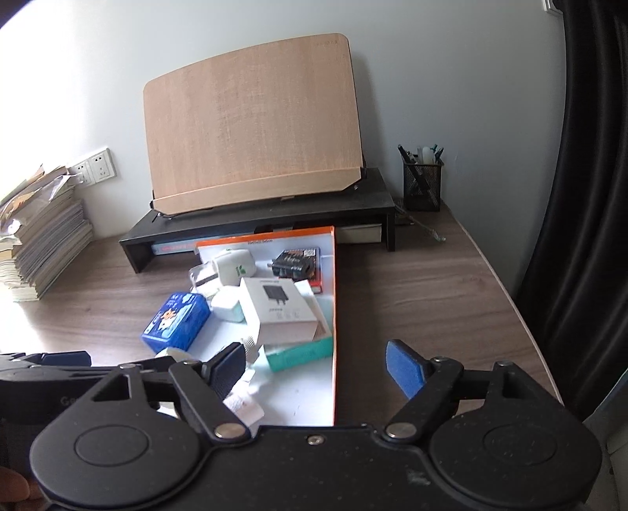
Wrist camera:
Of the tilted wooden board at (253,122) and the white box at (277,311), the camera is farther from the tilted wooden board.
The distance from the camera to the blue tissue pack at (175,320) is 327 millimeters.
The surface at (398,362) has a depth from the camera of 112 millimeters.
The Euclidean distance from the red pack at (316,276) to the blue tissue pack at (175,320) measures 189 millimeters.
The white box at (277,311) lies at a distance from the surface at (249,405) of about 89 millimeters.
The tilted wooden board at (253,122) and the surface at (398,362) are 442 millimeters apart.
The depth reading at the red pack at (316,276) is 381 millimeters.
